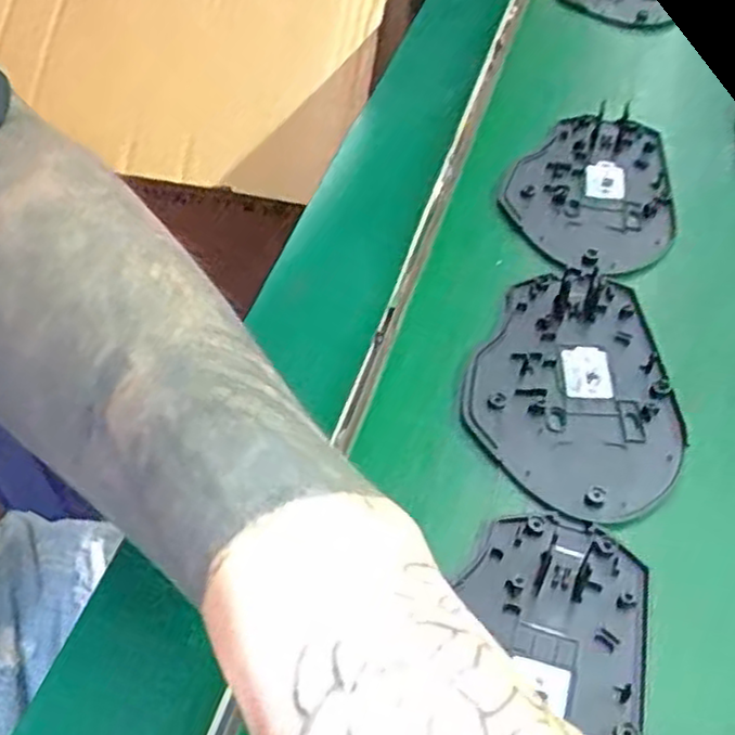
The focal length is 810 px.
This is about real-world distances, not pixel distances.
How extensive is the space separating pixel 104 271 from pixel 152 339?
0.031 m

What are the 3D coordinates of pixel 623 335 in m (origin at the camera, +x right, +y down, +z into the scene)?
(0.100, -0.012, 0.317)

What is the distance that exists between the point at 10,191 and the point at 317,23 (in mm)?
383

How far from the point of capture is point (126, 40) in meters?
0.598

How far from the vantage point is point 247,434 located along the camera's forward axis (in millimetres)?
175

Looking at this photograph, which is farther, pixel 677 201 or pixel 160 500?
pixel 677 201

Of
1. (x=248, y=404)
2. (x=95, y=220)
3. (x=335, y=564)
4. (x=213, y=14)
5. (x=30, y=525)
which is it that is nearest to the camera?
(x=335, y=564)

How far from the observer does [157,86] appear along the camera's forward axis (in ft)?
2.006

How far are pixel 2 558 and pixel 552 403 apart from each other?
27.5 centimetres

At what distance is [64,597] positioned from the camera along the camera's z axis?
1.268ft

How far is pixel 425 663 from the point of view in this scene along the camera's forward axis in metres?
0.147

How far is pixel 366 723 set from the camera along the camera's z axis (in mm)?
138

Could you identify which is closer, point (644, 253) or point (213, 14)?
point (644, 253)

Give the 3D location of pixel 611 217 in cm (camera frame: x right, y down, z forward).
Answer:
(11.0, -6.8, 36.6)

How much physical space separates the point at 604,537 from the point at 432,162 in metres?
0.250

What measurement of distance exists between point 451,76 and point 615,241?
169 mm

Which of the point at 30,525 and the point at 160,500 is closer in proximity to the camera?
the point at 160,500

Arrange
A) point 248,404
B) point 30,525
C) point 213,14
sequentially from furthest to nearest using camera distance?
1. point 213,14
2. point 30,525
3. point 248,404

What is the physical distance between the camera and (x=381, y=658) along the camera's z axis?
5.67 inches

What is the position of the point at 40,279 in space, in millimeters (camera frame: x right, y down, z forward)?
(-89, -24, 218)

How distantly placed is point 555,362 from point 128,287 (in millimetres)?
163

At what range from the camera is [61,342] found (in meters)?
0.208

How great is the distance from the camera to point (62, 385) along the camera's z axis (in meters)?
0.204
